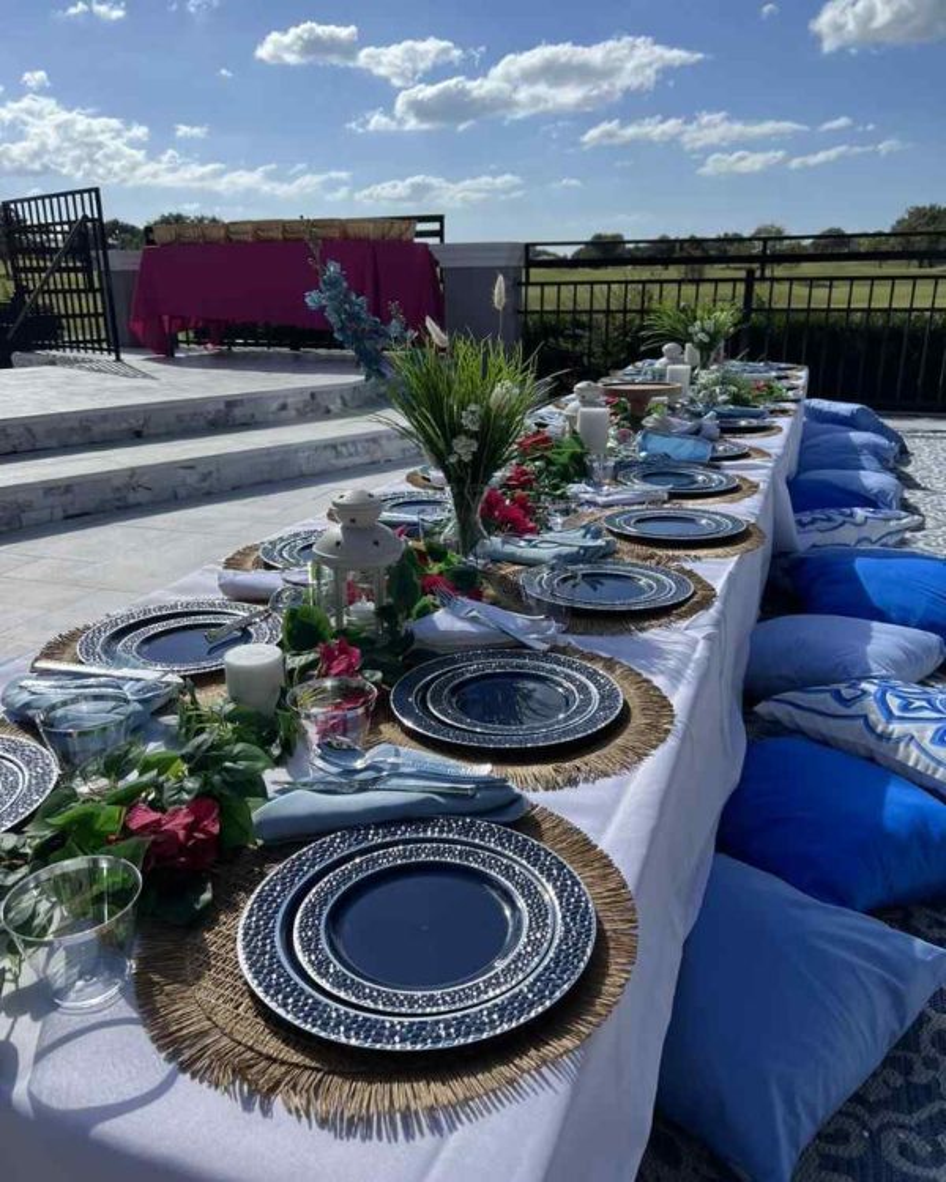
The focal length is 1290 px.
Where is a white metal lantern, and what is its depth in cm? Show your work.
Position in the image: (357, 557)
Opposite edges: (357, 623), (358, 489)
Apparent size = √((358 − 357)² + (623 − 489)²) = 134 px
True size ≈ 16.0 cm
Depth = focal length × true size / apparent size = 1290 × 16.0 / 134 = 154.0 cm
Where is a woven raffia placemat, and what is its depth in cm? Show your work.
Position in the image: (352, 1077)
Opposite edges: (148, 1029), (617, 996)
Apparent size = √((617 − 148)² + (1029 − 996)²) = 470 px
True size ≈ 35.3 cm
Depth = focal length × true size / apparent size = 1290 × 35.3 / 470 = 96.9 cm
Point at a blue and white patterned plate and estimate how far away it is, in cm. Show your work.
Position in the image: (451, 927)
Opposite edges: (237, 949), (593, 924)
Apparent size = √((593 − 237)² + (949 − 924)²) = 357 px
True size ≈ 28.7 cm
Depth = focal length × true size / apparent size = 1290 × 28.7 / 357 = 103.7 cm
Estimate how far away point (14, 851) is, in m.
1.112
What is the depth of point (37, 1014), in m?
0.988
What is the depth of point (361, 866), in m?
1.123
